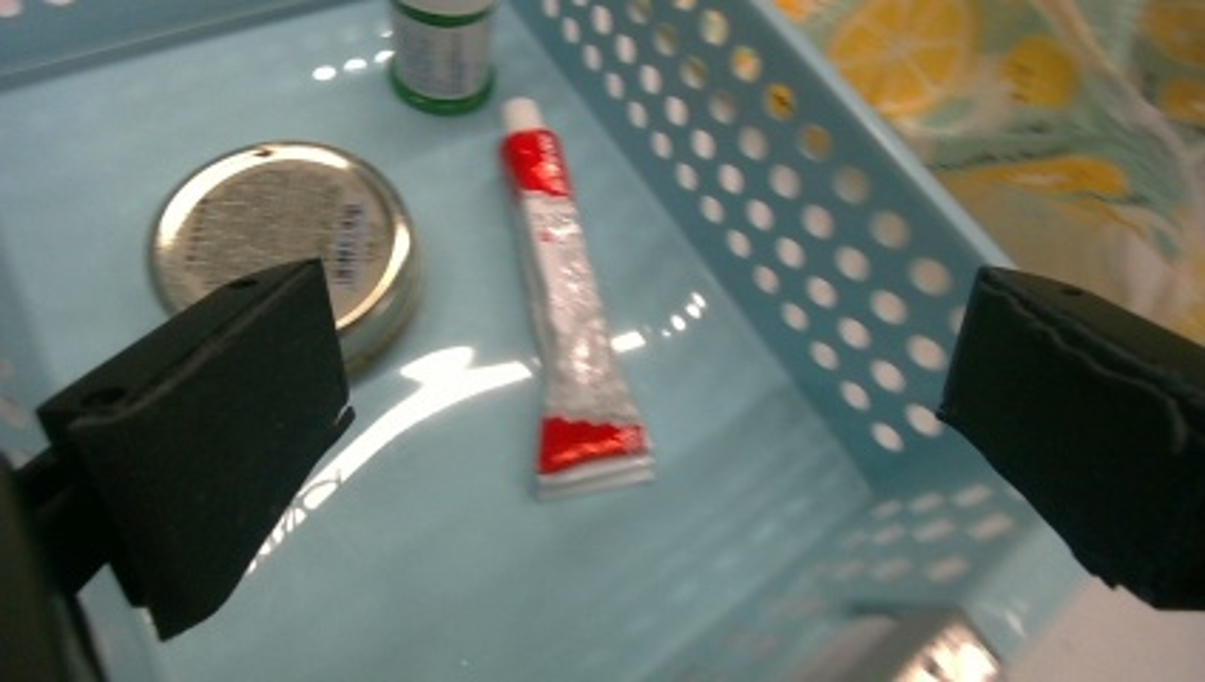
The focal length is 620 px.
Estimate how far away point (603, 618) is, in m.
0.17
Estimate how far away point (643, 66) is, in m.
0.20
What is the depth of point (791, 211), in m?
0.18
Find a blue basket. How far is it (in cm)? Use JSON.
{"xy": [788, 251], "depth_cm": 18.3}
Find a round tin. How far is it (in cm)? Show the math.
Location: (285, 203)
Endpoints: (168, 200), (418, 284)
Size in the image = sqrt((418 - 168)^2 + (284 - 200)^2) = 264 px
Real size: about 7.0 cm
Distance from the camera = focal length * real size / size in the image = 620 * 7.0 / 264 = 16.4 cm
